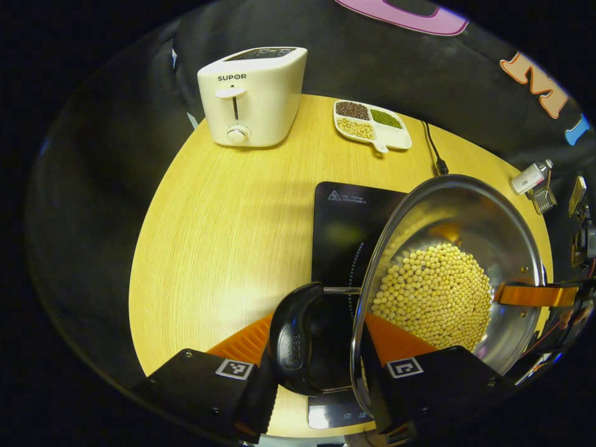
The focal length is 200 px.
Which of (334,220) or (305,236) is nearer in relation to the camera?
(334,220)

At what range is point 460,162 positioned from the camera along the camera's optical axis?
1.049 ft

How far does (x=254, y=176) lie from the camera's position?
259mm

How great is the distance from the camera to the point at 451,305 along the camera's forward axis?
14.6 centimetres

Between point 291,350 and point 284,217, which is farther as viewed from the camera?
point 284,217

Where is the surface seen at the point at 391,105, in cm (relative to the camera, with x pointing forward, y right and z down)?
(35.5, 21.1, -32.4)

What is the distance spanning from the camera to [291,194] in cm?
25.0

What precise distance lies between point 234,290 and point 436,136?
0.530 metres

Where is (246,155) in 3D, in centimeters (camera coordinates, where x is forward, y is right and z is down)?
(27.5, -7.9, -11.4)

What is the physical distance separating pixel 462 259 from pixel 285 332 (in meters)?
0.213

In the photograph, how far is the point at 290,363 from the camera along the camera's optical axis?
75mm

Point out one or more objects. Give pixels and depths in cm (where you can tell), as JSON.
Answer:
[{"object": "steel pot", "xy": [456, 208], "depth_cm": 14.9}, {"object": "white toaster", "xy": [251, 93], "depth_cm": 18.7}, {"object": "small white bottle", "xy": [529, 179]}, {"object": "black induction cooktop", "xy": [344, 217], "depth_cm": 20.1}, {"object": "round wooden table", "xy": [220, 223], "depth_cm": 22.7}, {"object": "wire basket", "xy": [543, 198]}]

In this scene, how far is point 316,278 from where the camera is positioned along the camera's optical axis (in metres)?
0.176

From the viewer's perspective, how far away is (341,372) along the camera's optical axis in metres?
0.130

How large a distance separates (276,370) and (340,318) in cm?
9.9

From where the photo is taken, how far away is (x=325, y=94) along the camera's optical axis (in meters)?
0.367

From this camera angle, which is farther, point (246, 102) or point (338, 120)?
point (338, 120)

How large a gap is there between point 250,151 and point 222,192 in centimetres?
8.8
